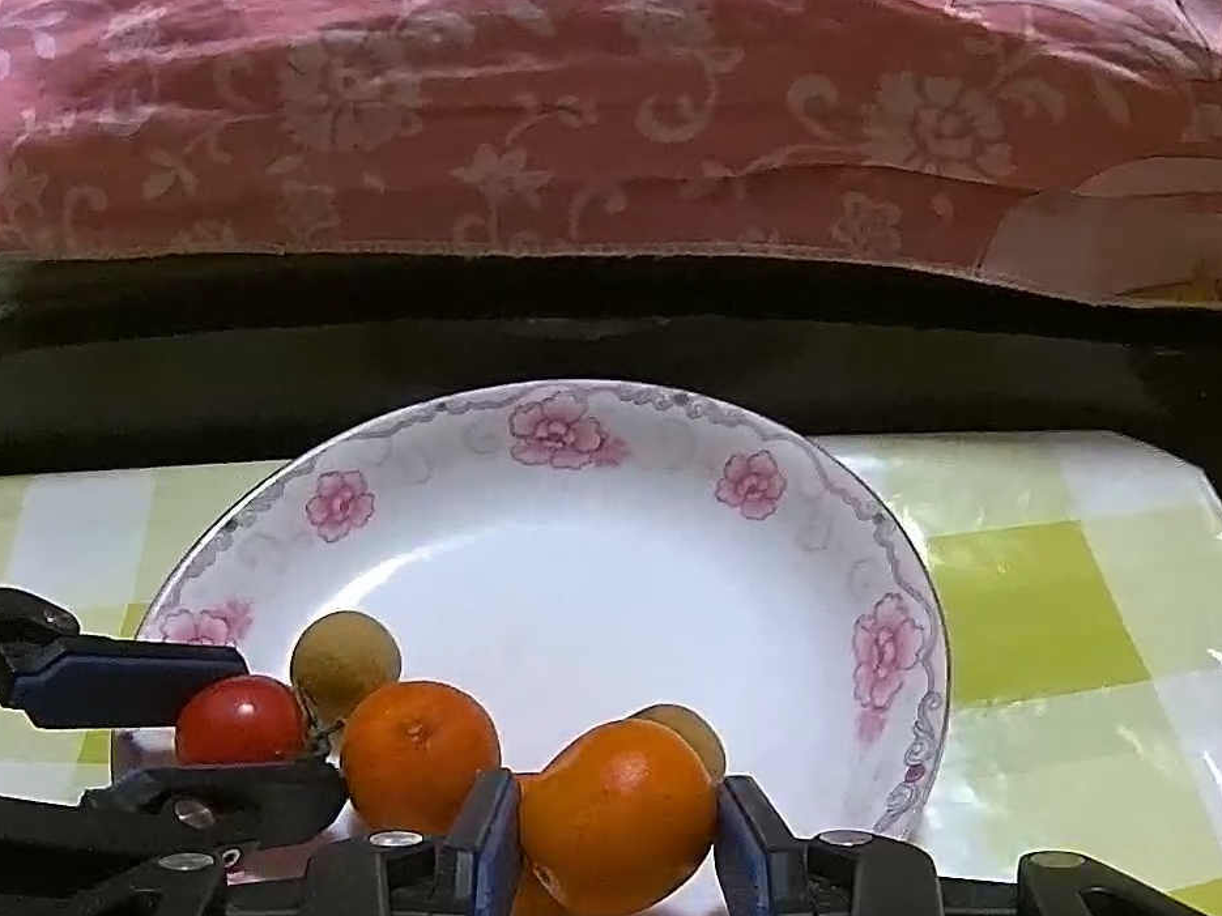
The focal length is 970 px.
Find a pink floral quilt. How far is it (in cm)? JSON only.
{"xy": [646, 58], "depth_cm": 23.3}
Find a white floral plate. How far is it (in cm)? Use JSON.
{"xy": [588, 553], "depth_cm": 25.2}
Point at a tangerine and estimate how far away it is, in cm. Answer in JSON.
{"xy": [421, 741], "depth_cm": 18.4}
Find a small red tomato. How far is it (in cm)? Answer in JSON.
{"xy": [246, 718], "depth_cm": 17.7}
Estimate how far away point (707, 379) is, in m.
0.277
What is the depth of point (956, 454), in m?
0.274
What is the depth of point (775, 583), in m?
0.233
